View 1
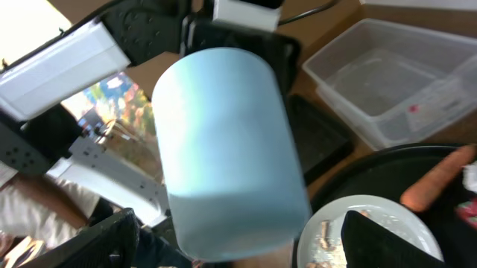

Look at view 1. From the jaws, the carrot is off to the right as seen in the photo.
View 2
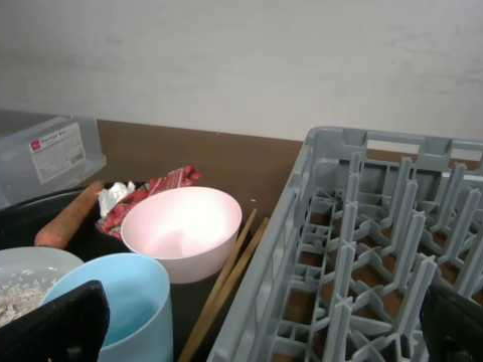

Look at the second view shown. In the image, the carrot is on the left.
